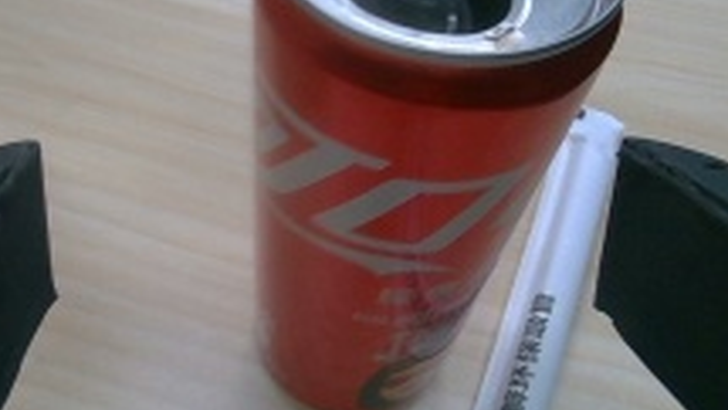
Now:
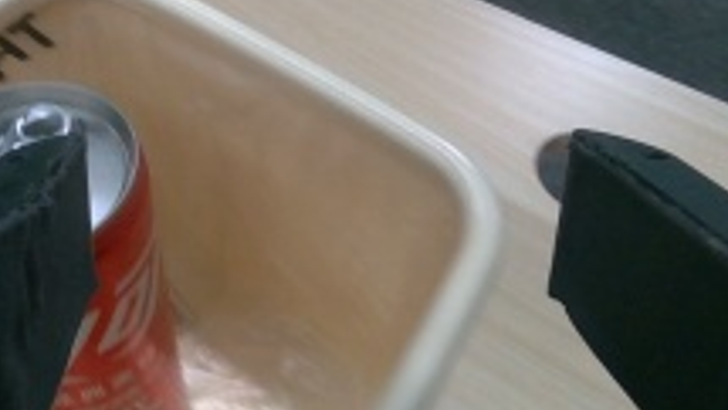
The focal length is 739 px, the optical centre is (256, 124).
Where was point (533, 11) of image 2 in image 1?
out of view
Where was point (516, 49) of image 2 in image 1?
out of view
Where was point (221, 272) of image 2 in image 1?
out of view
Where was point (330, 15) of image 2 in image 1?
out of view
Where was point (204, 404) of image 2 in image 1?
out of view
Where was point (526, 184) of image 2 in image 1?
out of view
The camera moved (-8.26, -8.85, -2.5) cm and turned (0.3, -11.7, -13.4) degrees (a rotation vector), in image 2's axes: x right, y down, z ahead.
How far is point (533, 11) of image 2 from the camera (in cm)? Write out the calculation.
In image 1: out of view, so can't triangulate
Depth ≈ 136.1 cm
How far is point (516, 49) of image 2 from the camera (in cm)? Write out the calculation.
In image 1: out of view, so can't triangulate
Depth ≈ 40.5 cm
